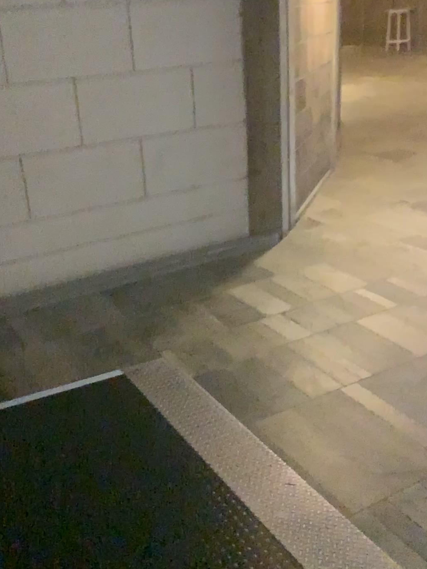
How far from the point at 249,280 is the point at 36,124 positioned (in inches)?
61.8

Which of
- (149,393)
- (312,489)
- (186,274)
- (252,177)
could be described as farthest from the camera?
(252,177)

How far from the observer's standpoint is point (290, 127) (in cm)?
474

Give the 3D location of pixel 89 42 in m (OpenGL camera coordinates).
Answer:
(-0.72, 1.41, -3.79)

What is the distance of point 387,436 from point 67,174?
2.42 m

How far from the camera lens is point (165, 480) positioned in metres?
2.38

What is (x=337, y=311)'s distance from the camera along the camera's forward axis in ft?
11.9

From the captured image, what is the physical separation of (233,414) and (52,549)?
95 centimetres

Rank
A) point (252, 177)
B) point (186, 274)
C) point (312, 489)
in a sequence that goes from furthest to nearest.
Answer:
point (252, 177) > point (186, 274) > point (312, 489)

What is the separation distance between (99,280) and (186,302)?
2.27 ft

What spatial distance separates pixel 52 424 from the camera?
2.71 metres

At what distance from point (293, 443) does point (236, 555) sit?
626mm

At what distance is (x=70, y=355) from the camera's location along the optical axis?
330cm

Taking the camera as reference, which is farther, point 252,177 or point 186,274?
point 252,177

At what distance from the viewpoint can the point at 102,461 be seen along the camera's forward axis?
248 cm

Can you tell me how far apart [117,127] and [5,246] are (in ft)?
3.27

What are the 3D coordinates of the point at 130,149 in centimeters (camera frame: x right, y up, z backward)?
(-52, 86, -414)

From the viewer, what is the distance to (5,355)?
3.34 m

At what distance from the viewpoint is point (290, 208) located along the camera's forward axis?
16.1 feet

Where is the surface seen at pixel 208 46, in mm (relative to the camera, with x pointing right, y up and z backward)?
(-30, 1533, -4186)

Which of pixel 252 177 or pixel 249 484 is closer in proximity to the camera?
pixel 249 484

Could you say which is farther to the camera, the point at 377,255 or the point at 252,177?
the point at 252,177

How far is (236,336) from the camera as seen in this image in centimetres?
341
